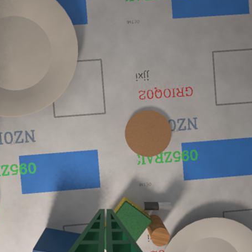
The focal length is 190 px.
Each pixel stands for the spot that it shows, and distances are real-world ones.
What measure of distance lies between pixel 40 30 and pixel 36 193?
301mm

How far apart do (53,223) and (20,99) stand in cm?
23.7

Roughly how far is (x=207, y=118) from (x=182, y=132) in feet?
0.182

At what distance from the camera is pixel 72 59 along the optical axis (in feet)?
1.055

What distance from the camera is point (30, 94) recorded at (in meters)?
0.322

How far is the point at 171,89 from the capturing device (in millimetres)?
359

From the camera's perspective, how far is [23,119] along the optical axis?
329 mm

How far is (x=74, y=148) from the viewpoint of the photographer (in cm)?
34.0

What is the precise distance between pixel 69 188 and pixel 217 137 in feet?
0.975

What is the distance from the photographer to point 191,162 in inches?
14.30

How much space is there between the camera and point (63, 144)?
0.337 metres

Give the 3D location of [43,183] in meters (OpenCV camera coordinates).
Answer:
(-0.154, 0.108, 0.334)

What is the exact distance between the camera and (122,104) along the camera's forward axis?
349 millimetres

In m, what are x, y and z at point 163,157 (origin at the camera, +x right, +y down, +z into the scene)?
(0.070, 0.059, 0.357)

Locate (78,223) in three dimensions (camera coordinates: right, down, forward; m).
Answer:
(-0.089, 0.184, 0.341)

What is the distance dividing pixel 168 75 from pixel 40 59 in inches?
9.36

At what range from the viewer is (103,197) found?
1.134 feet
